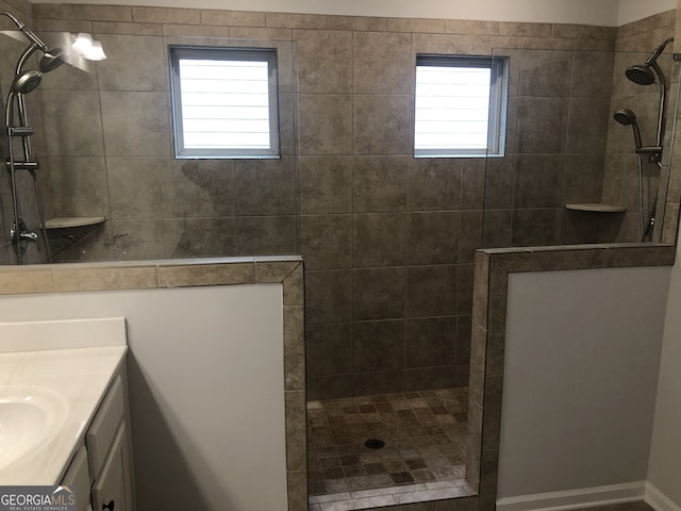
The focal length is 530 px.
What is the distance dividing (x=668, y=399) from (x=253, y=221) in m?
1.89

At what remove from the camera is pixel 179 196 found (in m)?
2.04

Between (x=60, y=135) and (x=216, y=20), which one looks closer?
(x=60, y=135)

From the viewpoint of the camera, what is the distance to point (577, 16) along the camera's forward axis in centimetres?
305

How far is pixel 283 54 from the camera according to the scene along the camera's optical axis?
2156 millimetres

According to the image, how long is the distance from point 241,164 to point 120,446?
108 centimetres

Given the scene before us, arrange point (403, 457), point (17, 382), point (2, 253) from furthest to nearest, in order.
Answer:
point (403, 457), point (2, 253), point (17, 382)

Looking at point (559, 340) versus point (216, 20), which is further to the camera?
point (216, 20)

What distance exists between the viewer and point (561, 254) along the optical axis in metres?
2.11

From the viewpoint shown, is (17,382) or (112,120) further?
(112,120)

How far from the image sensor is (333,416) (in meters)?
3.07

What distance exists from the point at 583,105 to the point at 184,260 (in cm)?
177

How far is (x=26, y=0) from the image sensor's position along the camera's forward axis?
2.47 meters

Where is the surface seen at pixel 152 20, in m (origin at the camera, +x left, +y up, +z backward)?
(0.94, 1.17, -2.65)

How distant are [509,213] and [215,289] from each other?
123 centimetres

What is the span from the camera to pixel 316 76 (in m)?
2.88

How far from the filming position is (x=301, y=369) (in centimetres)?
195

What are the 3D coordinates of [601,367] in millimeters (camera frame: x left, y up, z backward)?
(-1096, -471, -2236)

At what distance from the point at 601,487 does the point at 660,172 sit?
4.52 ft

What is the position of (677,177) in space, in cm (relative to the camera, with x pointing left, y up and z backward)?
(-136, 32, -215)

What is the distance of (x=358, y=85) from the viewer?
294 centimetres

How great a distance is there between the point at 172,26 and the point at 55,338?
1.68 meters

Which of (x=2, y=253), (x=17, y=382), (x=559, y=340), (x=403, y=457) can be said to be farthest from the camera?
(x=403, y=457)
